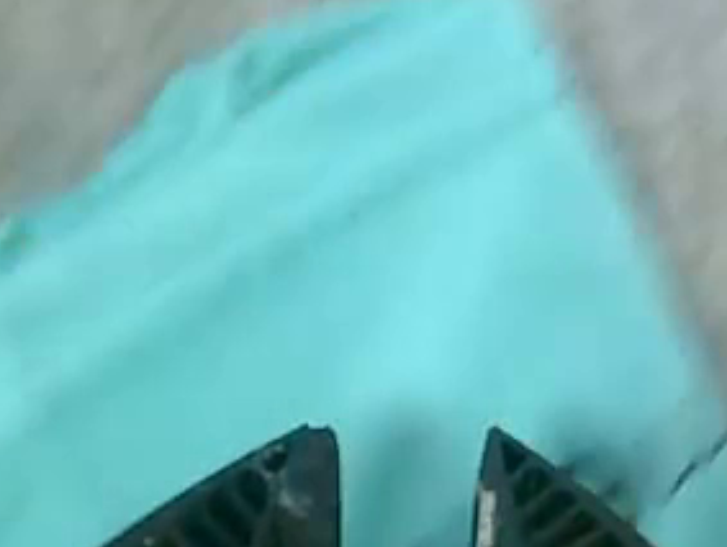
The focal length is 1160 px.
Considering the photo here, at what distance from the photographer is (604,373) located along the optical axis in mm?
180

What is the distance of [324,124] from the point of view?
172mm

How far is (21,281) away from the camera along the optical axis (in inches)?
6.43

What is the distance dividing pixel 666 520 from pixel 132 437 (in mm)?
84

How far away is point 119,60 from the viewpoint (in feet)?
0.552

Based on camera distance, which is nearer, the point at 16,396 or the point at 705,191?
the point at 16,396

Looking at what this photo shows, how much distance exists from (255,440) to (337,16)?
6.4 centimetres

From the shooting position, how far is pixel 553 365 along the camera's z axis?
0.179 metres

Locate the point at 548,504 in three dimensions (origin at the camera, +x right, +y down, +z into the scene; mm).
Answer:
(19, 24, 119)

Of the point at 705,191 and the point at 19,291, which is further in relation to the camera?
the point at 705,191

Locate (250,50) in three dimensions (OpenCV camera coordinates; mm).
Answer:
(-17, -33, 171)

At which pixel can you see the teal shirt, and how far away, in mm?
(214, 250), 169 mm

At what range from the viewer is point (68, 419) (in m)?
0.165

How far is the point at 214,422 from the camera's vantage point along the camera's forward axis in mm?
170

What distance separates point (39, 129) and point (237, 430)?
0.168 feet

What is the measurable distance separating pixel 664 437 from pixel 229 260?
0.243ft

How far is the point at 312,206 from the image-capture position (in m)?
0.171
